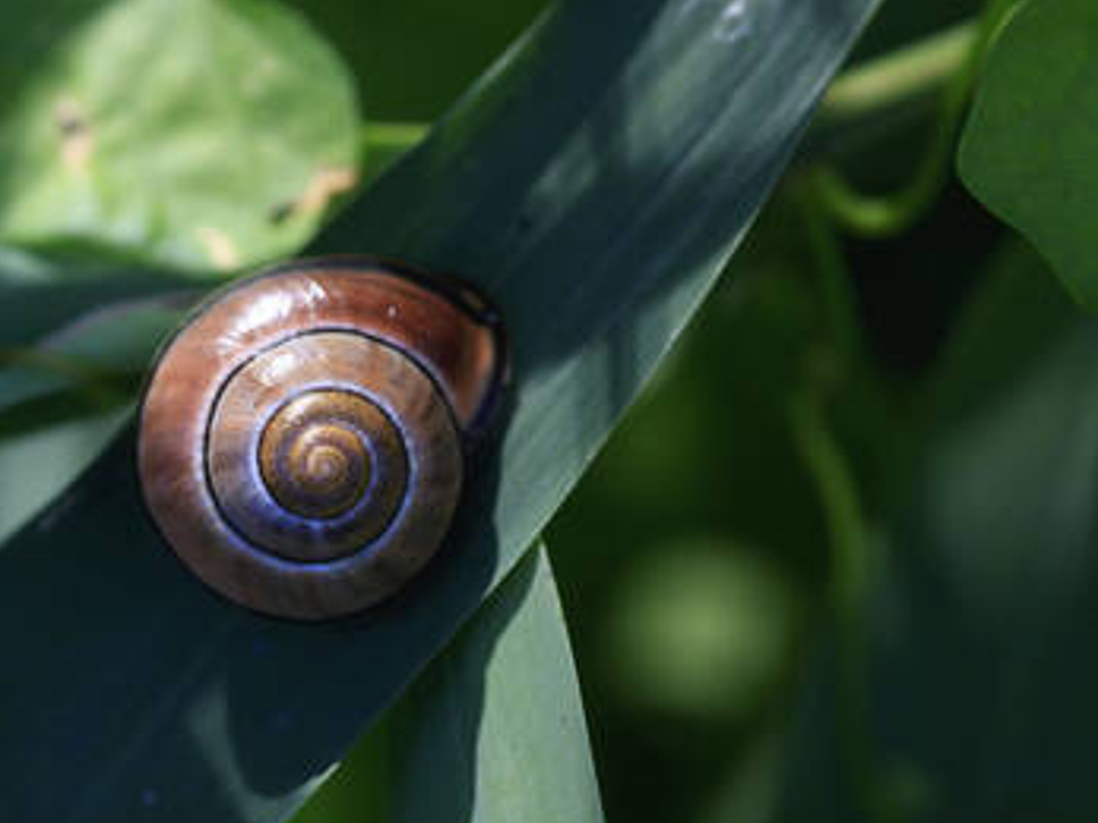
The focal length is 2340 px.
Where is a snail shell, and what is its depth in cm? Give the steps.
Position in the image: (318, 432)
Endpoints: (191, 568), (454, 286)
Size in pixels = √((454 - 191)² + (568 - 286)²) = 386 px
Actual size ≈ 2.1 cm
Distance from the camera = focal length × actual size / size in pixels = 2340 × 2.1 / 386 = 12.7 cm
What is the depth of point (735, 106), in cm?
11.7
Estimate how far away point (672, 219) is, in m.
0.118
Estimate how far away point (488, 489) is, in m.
0.124
